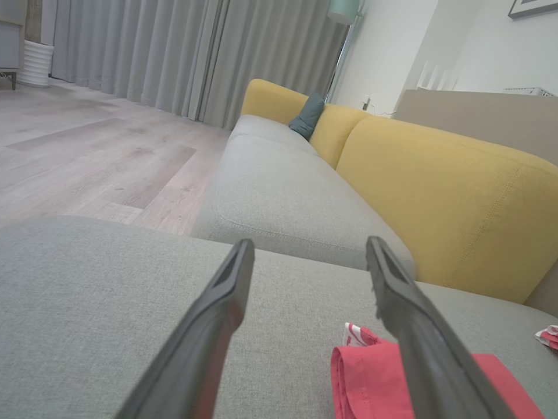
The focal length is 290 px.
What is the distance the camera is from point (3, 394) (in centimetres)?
18.8

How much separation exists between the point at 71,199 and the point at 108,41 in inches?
114.43

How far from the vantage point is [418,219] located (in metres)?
0.812

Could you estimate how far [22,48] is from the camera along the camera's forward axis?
2.314 m

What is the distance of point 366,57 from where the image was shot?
2552 mm

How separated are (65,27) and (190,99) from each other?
139.4 centimetres

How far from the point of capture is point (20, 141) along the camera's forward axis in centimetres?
150.2

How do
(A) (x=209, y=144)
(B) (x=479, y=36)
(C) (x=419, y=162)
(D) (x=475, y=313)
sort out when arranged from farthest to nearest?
(A) (x=209, y=144)
(B) (x=479, y=36)
(C) (x=419, y=162)
(D) (x=475, y=313)

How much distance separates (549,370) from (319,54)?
3.704 metres

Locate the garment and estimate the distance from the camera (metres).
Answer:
(363, 373), 0.211 metres

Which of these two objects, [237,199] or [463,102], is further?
[463,102]

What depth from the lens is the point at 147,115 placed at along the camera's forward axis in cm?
297.9

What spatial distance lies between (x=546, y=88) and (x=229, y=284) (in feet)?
5.232

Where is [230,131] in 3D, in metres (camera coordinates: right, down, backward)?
(-0.584, -0.956, -3.598)

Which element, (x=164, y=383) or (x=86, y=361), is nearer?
(x=164, y=383)

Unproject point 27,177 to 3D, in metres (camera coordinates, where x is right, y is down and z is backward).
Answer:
(-0.997, -0.125, -1.199)

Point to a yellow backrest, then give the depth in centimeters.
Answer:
(460, 198), 68.0 centimeters

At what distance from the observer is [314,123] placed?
236.3 cm

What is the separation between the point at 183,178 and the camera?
66.88 inches
